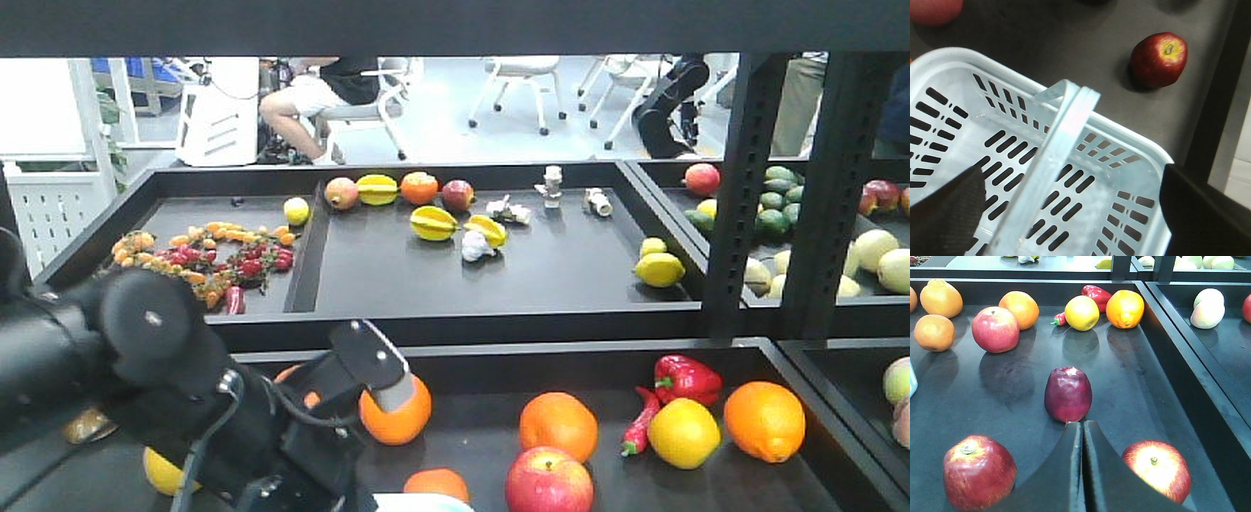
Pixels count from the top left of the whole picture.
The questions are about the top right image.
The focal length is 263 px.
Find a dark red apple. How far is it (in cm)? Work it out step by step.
Location: (1159, 58)
Edge pixels: (1130, 60), (1187, 60)
Apparent span = 1187 - 1130 = 57 px
True span ~ 7.6 cm
Depth = focal length * true span / apparent span = 263 * 7.6 / 57 = 35.1 cm
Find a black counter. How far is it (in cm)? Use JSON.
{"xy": [1086, 42], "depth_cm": 43.1}
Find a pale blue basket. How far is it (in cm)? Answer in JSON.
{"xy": [958, 69], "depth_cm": 26.0}
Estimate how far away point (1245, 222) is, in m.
0.074
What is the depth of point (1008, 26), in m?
0.426
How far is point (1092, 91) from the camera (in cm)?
14.7
